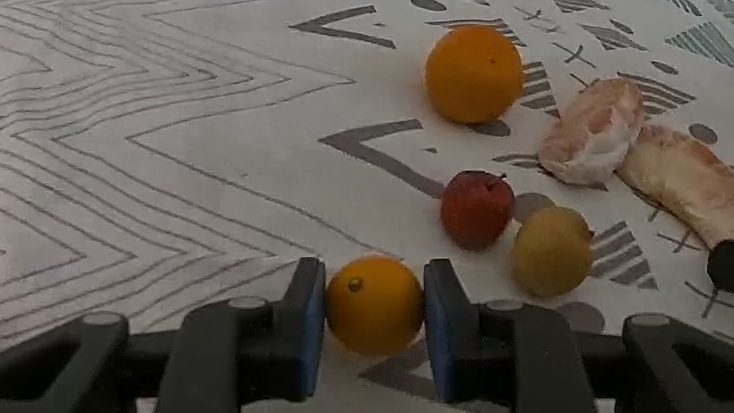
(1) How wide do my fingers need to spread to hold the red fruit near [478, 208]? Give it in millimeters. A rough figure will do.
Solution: approximately 24 millimeters
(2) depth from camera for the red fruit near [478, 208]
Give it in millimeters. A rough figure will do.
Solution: approximately 205 millimeters
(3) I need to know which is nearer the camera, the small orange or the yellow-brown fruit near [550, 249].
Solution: the small orange
